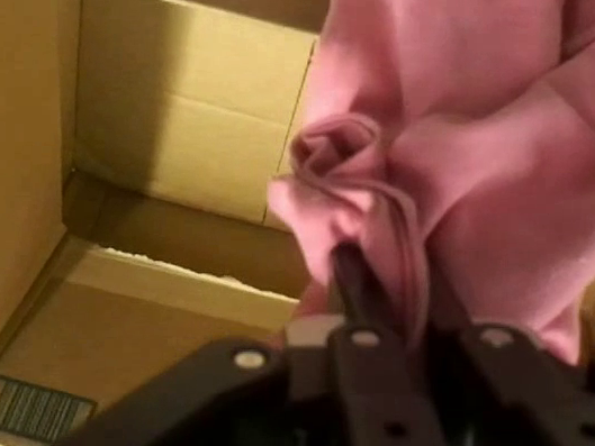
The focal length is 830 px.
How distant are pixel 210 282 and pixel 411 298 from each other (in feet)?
1.663

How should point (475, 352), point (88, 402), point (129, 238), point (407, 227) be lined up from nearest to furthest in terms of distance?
point (475, 352) < point (407, 227) < point (88, 402) < point (129, 238)

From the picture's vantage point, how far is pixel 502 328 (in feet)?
0.440

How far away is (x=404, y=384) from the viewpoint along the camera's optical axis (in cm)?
11.3

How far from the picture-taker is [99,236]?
660 millimetres

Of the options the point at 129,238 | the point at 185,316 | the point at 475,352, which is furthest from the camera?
the point at 129,238

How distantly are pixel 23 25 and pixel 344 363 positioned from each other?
1.303 feet

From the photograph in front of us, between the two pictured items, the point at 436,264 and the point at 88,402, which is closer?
the point at 436,264

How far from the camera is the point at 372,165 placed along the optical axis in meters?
0.159

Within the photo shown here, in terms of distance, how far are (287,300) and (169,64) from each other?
204mm

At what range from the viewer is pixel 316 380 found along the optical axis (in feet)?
0.413

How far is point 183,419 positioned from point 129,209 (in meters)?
0.599

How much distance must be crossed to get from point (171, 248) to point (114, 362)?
4.63 inches

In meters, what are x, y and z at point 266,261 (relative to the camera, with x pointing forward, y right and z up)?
(0.677, -0.027, -0.031)

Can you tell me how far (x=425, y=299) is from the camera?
0.149 meters

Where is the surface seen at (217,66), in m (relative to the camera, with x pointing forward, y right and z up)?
(0.611, -0.060, 0.117)

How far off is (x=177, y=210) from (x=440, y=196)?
1.825 feet

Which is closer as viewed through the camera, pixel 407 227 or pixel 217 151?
pixel 407 227

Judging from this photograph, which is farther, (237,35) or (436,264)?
(237,35)

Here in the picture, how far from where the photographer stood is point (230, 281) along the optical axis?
648 mm

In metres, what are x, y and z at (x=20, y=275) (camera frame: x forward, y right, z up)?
(0.572, -0.196, -0.037)

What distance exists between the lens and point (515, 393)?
114 millimetres

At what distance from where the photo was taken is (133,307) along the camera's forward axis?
24.24 inches
